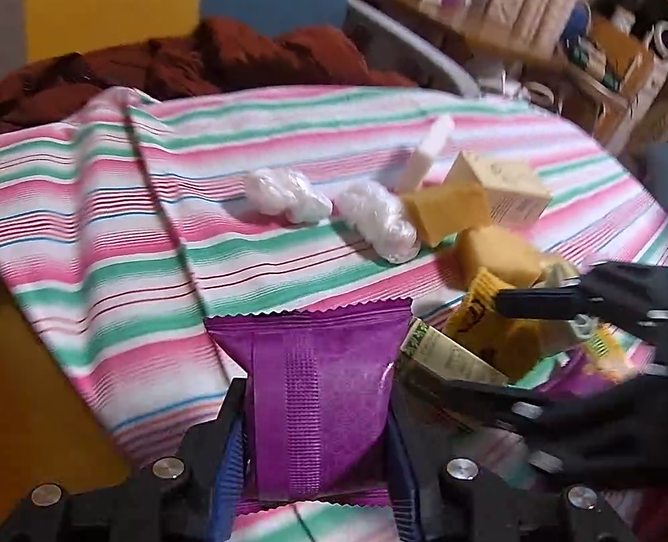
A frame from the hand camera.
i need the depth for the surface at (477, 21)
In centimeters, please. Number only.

108.5

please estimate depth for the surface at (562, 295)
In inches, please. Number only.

8.3

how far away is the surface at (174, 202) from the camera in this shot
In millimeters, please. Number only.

299

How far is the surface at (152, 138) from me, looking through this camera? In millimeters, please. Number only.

339

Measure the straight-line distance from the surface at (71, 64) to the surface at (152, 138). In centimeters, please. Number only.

32.8

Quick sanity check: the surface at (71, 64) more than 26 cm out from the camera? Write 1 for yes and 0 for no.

1

